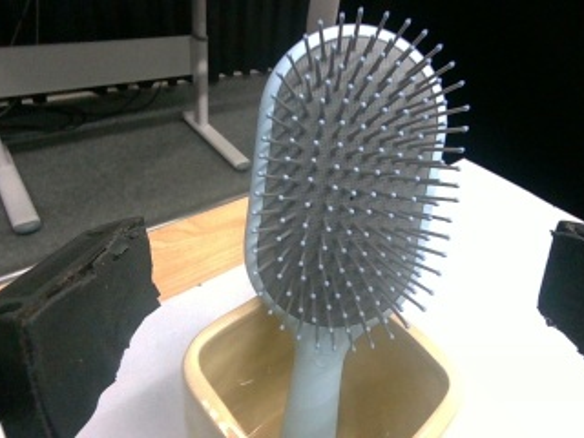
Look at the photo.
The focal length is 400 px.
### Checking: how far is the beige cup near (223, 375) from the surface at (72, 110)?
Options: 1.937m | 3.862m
1.937m

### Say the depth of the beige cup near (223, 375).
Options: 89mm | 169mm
169mm

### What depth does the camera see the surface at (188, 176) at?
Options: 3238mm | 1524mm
1524mm

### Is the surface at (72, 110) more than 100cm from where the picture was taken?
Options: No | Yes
Yes

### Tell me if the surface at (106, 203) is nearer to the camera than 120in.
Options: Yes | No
Yes

